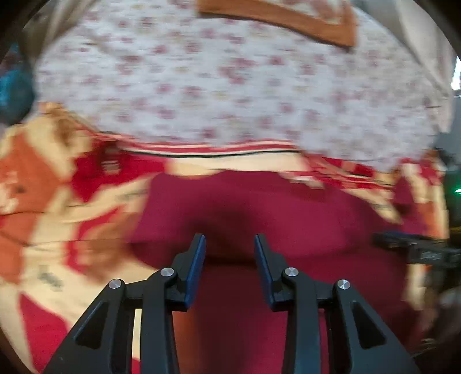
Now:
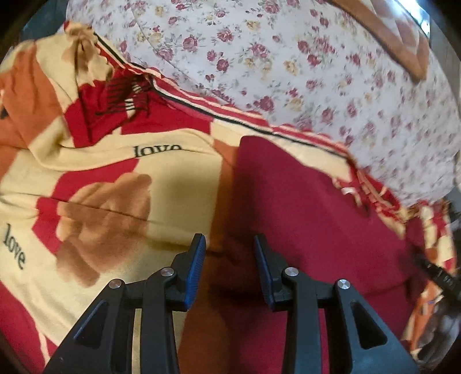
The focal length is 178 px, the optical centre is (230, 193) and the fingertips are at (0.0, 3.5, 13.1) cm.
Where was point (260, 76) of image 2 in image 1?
[197, 112]
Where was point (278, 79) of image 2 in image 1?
[212, 109]
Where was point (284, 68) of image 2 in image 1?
[215, 97]
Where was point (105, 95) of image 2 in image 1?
[90, 163]
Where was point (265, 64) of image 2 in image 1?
[198, 100]
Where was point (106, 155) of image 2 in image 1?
[103, 205]
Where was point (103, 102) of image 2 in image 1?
[89, 169]
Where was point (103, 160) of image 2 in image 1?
[102, 208]
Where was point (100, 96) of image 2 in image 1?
[86, 164]
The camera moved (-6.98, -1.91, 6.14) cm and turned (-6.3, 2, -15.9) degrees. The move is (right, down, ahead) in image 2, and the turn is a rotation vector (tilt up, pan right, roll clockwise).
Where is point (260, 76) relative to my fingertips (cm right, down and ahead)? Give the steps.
Same point in image 1: (197, 112)
Lens distortion: too large to triangulate
Depth ≈ 23.0 cm
Right of the camera ≈ 4.6 cm
Down from the camera ≈ -18.0 cm
From the fingertips = (right, down, depth) - fingertips = (4.6, -18.0, 23.0) - (0.0, 3.5, 13.1) = (4.6, -21.5, 9.9) cm
Would the fingertips close on that exact spot? no
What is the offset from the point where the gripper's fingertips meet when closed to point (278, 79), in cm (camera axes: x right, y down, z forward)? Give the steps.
Same point in image 1: (212, 109)
Lens distortion: too large to triangulate
Depth ≈ 23.1 cm
Right of the camera ≈ 7.5 cm
Down from the camera ≈ -17.9 cm
From the fingertips = (right, down, depth) - fingertips = (7.5, -17.9, 23.1) - (0.0, 3.5, 13.1) = (7.5, -21.4, 10.0) cm
Would the fingertips close on that exact spot? no
